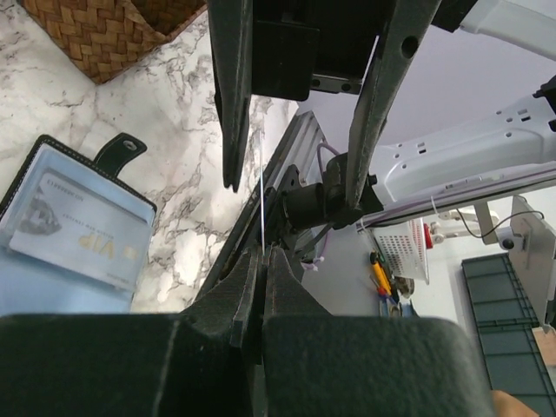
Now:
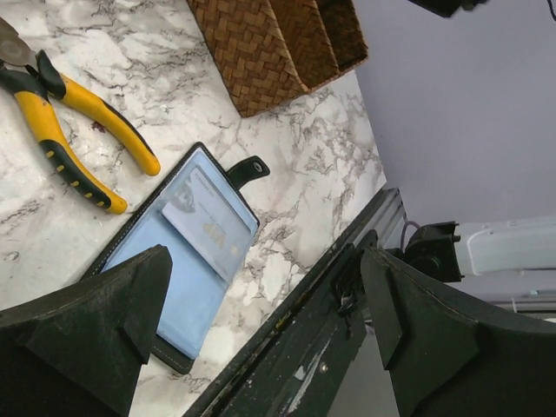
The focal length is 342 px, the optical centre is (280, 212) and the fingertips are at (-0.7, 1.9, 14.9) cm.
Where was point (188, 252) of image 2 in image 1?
[67, 279]
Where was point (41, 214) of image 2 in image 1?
out of view
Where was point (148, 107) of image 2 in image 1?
out of view
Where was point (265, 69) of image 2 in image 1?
[101, 19]
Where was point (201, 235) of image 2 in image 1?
[79, 253]
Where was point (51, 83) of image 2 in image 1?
out of view
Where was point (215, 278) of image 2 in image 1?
[114, 292]
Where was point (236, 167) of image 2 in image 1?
[103, 152]
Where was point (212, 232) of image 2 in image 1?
[94, 243]
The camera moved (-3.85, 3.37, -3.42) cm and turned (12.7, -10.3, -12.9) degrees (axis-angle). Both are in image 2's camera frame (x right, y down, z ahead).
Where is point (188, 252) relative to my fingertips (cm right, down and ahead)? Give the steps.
Match in image 1: (67, 279)
Lens distortion: small
Corrected for the turn = (67, 279) rotated by (-12.7, 10.3, 12.9) degrees = (119, 309)
Disparity in x = 119 − 188 = -69 px
Pixels from centre = 119 − 280 = -161 px
Depth = (focal length × move right − pixels from centre × move ahead) ÷ disparity = (342 × (-3.85) − (-161) × (-3.42)) ÷ (-69) = (-1316.7 − 550.62) ÷ (-69) = -1867.32 ÷ (-69) = 27.1 cm
Right of the camera = (x − centre x) × depth ÷ focal length = (188 − 280) × 27.1 ÷ 342 = -7.3 cm
Down from the camera = (y − centre y) × depth ÷ focal length = (252 − 212) × 27.1 ÷ 342 = 3.2 cm
From the fingertips = (right, down, depth) − fingertips = (-7.3, 3.2, 27.1) − (-0.7, 1.9, 14.9) = (-6.6, 1.3, 12.2) cm
Between the fingers? no
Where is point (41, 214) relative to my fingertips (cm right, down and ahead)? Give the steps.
Match in image 1: out of view, so can't triangulate
Depth ≈ 19.1 cm
Right of the camera ≈ -13.6 cm
Down from the camera ≈ 0.1 cm
From the fingertips = (right, down, depth) − fingertips = (-13.6, 0.1, 19.1) − (-0.7, 1.9, 14.9) = (-12.9, -1.8, 4.2) cm
Between the fingers? no
